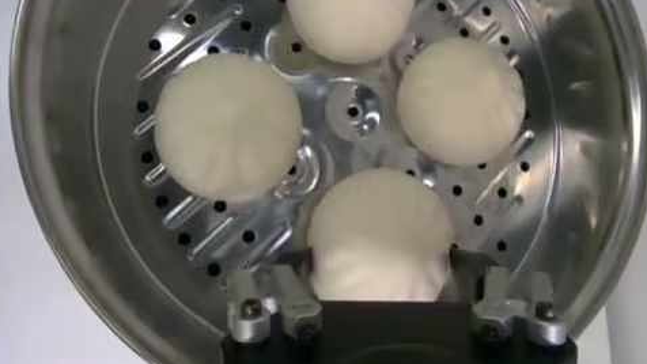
I'd like to know the width of the round off-white baozi at pixel (229, 125). (Unit: cm)
7
Give the depth of the round off-white baozi at pixel (229, 125) relative to the camera. (Unit: cm)
22
